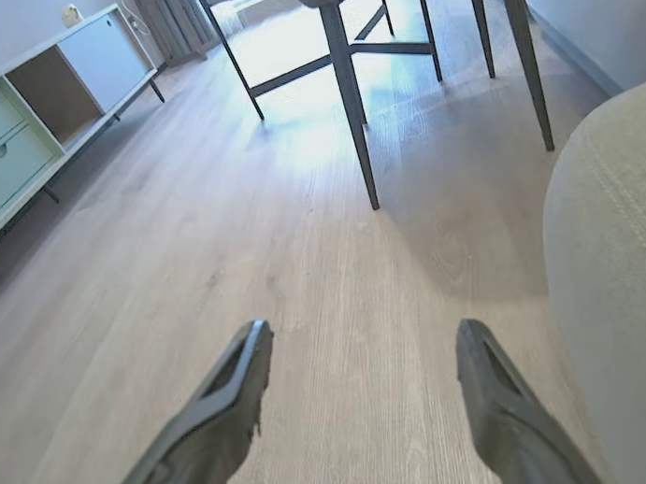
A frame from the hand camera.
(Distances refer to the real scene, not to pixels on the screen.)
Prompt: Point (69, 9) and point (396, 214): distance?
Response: 247.5 centimetres

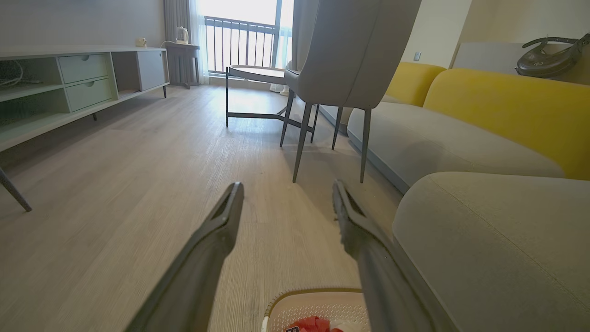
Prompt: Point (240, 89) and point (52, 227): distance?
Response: 319.4 centimetres

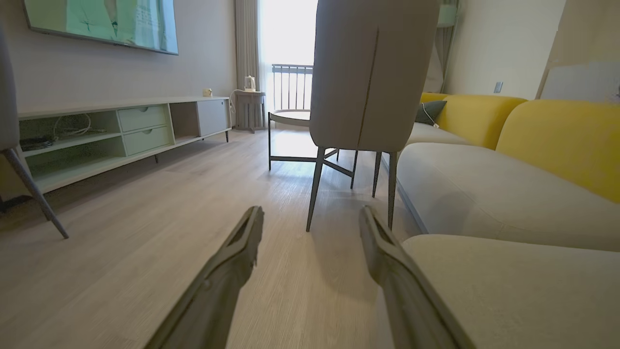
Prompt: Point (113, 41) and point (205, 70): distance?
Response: 131.1 centimetres

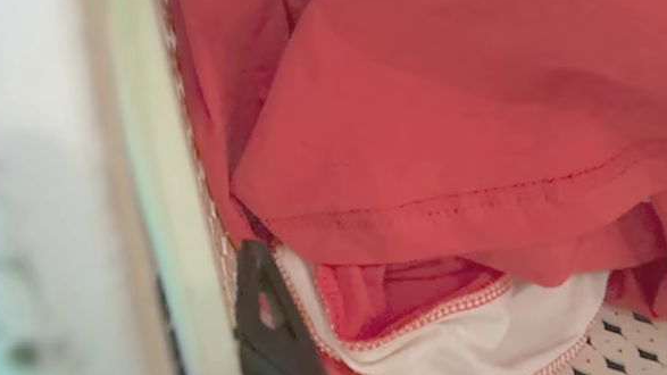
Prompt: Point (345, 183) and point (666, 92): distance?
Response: 7.0 centimetres

